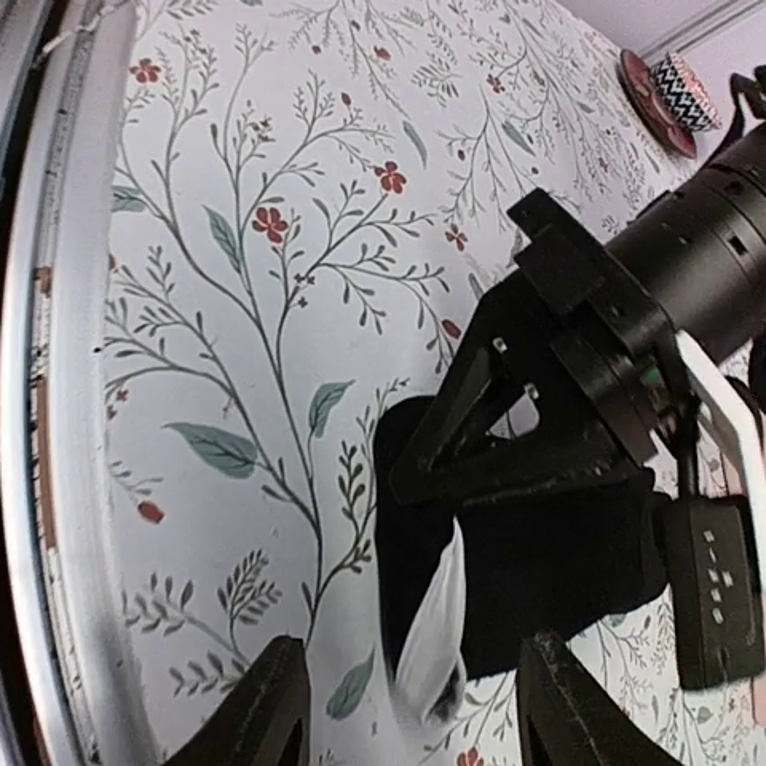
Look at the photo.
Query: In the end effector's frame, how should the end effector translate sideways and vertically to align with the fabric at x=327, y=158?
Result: Left: 1.5 inches / up: 3.1 inches
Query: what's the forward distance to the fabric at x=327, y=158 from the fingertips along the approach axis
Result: About 7.7 inches
